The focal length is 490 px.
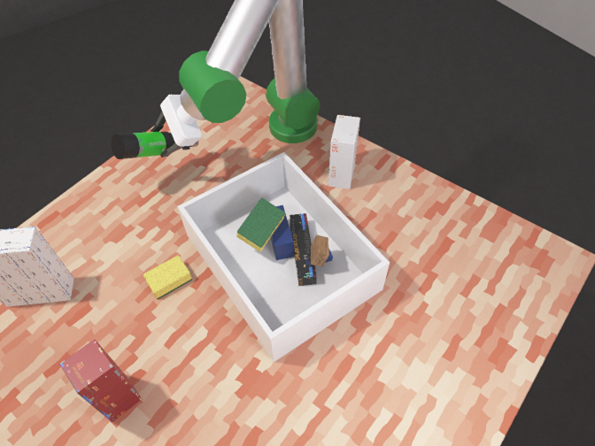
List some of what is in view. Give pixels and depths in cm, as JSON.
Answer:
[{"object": "box", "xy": [343, 151], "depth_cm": 121.6}, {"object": "block", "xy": [282, 240], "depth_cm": 114.9}]

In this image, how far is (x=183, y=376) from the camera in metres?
1.029

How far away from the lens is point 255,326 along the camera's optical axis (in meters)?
1.025

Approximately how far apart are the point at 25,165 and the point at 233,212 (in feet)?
5.594

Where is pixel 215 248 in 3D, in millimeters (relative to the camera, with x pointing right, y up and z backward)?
(-203, -62, -1215)

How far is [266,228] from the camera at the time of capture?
1131 mm

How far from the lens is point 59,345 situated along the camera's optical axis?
107.2cm

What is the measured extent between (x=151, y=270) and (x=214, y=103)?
0.410 metres

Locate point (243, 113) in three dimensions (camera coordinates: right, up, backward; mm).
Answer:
(-167, 335, -1510)

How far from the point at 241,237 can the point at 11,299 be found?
54.1 cm

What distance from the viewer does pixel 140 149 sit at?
3.863 ft

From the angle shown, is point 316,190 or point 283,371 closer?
point 283,371

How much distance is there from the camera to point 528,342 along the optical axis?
106.4 cm

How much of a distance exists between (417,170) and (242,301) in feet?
2.095

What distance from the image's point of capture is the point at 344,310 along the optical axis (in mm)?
1085

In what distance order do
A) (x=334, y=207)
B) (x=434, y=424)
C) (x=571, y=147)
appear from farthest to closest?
(x=571, y=147)
(x=334, y=207)
(x=434, y=424)

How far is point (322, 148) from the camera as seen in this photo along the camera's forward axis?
1.417 meters
